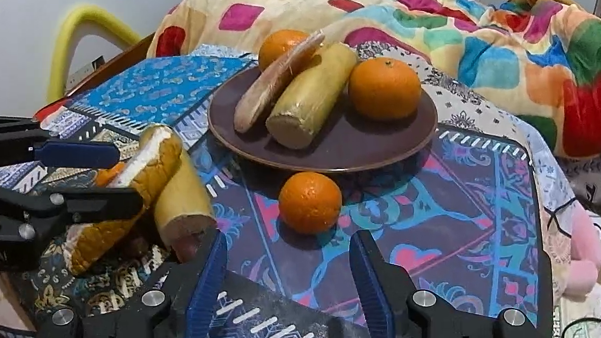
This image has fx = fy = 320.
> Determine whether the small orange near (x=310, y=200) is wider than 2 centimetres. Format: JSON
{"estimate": true}
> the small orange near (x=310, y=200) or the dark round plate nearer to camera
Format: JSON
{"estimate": "small orange"}
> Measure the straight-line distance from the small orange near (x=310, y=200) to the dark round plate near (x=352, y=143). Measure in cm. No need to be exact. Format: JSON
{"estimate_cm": 9}
